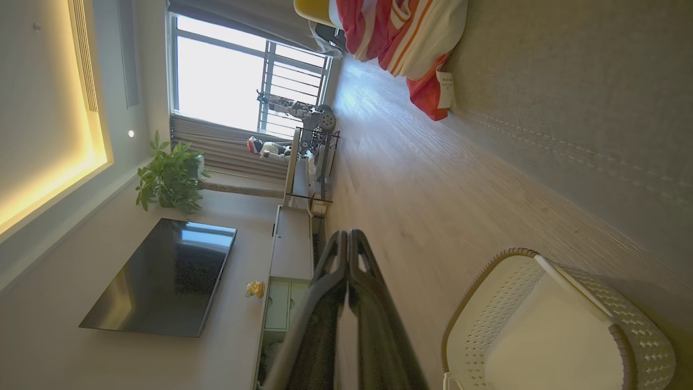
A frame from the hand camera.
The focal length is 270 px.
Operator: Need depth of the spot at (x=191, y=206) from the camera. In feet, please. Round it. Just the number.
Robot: 11
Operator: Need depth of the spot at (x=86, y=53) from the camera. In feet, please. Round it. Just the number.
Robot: 9
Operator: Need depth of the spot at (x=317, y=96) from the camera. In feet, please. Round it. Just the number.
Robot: 13
